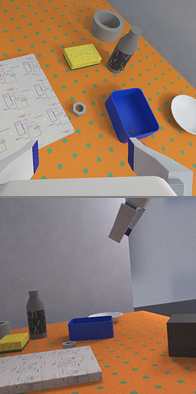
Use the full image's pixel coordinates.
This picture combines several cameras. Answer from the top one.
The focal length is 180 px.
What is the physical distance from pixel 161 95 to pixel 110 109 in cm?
19.8

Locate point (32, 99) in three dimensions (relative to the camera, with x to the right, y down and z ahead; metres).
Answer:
(-0.156, 0.005, 0.421)

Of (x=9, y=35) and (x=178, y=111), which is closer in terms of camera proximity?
(x=9, y=35)

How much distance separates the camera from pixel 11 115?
15.28 inches

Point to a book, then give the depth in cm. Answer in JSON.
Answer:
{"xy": [18, 105], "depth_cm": 40.4}

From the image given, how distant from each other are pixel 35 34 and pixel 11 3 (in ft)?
0.49

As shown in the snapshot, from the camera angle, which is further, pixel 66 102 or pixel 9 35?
pixel 9 35

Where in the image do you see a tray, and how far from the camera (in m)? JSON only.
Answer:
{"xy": [130, 114], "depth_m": 0.499}

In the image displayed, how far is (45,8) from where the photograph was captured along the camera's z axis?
2.005ft

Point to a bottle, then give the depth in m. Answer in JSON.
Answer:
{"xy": [124, 50], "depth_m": 0.480}

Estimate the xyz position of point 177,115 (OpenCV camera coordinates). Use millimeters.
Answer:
(232, 52, 546)

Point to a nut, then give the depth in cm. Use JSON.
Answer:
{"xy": [80, 106], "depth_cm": 45.8}

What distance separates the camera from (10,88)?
1.368 ft

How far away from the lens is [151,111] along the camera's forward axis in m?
0.47

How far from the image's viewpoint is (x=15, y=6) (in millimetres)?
575

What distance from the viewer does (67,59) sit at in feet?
1.67

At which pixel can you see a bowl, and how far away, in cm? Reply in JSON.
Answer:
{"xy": [190, 114], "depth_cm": 56.2}

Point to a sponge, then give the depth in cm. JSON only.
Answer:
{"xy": [81, 56], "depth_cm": 51.5}

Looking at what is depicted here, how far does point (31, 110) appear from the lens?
0.41m

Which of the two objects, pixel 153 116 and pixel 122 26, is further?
pixel 122 26

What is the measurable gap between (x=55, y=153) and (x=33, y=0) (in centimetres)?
52.2

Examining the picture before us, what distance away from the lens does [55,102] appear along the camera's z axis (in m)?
0.44

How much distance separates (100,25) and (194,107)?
38.6 centimetres
